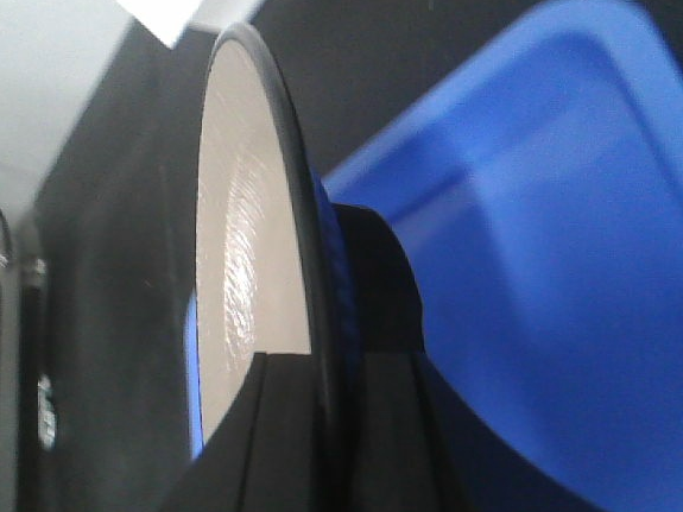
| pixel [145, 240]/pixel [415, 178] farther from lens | pixel [145, 240] |
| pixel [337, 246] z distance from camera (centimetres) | 12.0 |
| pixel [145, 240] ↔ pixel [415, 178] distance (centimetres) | 41.8 |
